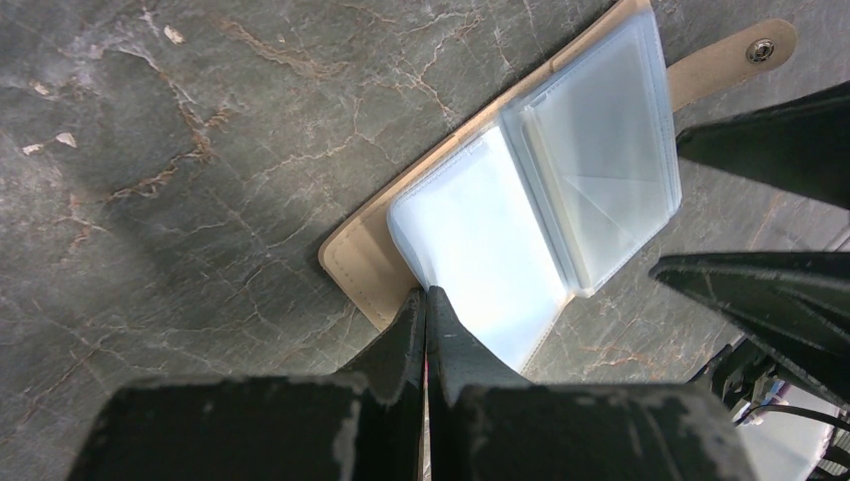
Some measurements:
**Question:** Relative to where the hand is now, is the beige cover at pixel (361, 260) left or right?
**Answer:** left

